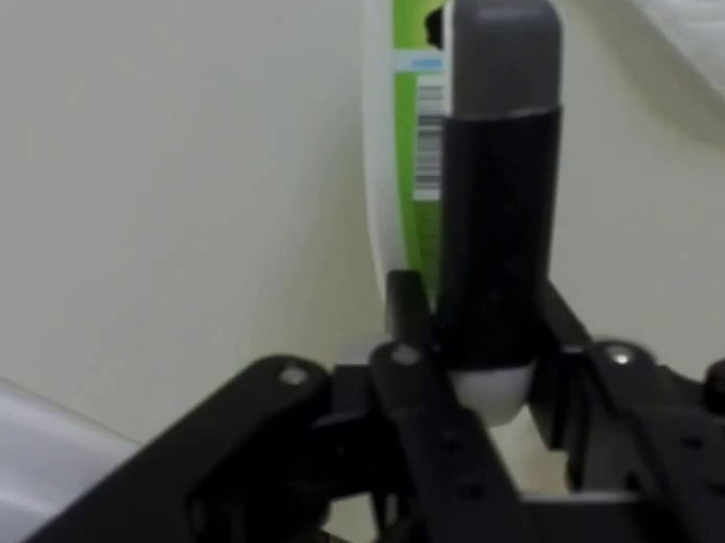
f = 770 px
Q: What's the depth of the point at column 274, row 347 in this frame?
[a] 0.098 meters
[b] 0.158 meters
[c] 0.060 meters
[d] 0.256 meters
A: [d] 0.256 meters
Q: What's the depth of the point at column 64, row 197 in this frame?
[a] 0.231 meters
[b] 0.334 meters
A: [a] 0.231 meters
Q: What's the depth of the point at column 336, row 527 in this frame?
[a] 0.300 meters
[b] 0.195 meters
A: [a] 0.300 meters
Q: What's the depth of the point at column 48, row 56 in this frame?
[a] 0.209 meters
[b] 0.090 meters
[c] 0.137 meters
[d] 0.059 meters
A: [a] 0.209 meters
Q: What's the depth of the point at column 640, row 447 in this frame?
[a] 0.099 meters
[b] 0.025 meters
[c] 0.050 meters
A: [a] 0.099 meters
